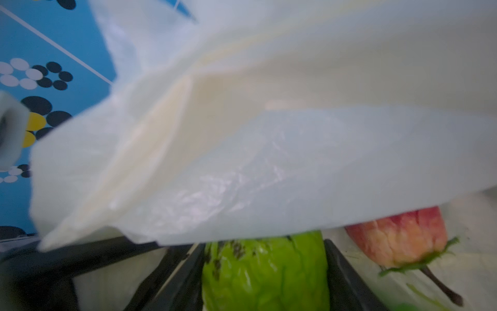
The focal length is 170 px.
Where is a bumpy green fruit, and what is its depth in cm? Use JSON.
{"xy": [261, 274], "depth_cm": 7.1}
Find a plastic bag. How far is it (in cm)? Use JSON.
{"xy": [397, 293], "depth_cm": 11.7}
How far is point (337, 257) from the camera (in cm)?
8.7
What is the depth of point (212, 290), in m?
0.07
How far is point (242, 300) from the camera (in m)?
0.07
